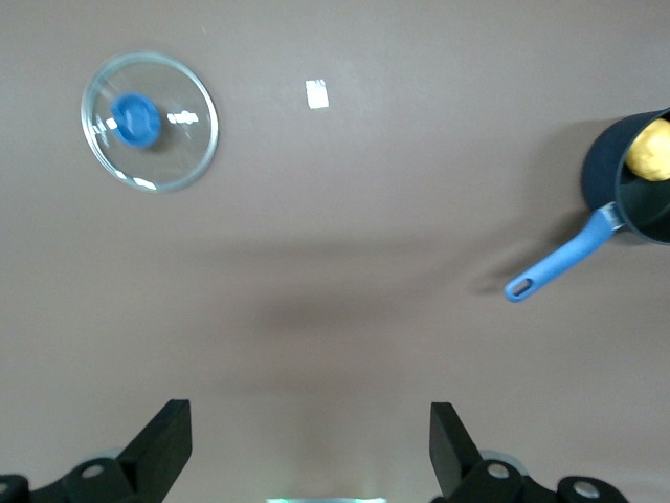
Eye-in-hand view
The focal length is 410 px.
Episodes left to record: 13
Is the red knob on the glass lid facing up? The knob on the glass lid is facing up, but it's blue, not red.
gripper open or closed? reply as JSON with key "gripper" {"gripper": "open"}
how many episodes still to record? 13 episodes
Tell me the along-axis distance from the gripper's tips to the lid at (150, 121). Around 33.3 centimeters.
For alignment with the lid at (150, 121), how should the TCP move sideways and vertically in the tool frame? 21.4 centimeters to the left, 19.4 centimeters up.
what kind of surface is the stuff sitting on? Plain greyish-beige flat surface
